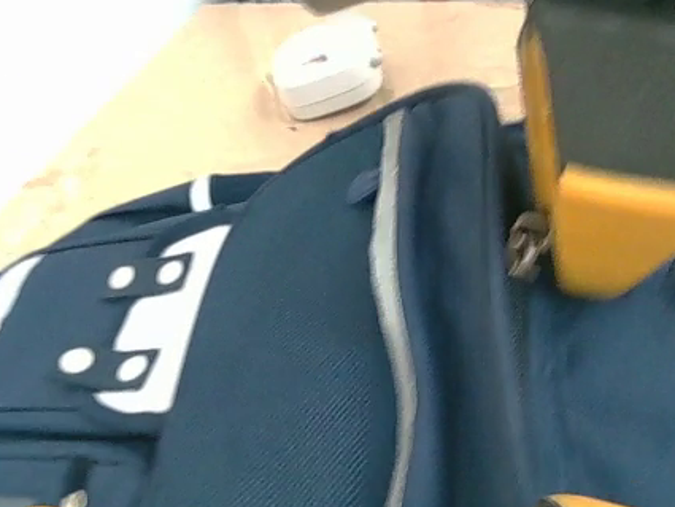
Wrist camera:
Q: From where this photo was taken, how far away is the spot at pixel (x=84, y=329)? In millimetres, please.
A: Approx. 330 mm
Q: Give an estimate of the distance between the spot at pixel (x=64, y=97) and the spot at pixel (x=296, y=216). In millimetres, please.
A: Approx. 512 mm
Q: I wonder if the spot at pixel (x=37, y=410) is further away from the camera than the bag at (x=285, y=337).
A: Yep
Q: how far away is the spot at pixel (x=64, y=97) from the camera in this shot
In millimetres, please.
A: Approx. 682 mm
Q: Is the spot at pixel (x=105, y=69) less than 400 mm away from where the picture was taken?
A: Nope
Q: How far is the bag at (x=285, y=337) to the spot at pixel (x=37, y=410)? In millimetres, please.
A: Approx. 148 mm
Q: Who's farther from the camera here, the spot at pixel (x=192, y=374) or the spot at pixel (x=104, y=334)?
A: The spot at pixel (x=104, y=334)
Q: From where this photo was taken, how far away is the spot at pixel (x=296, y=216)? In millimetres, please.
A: Approx. 287 mm
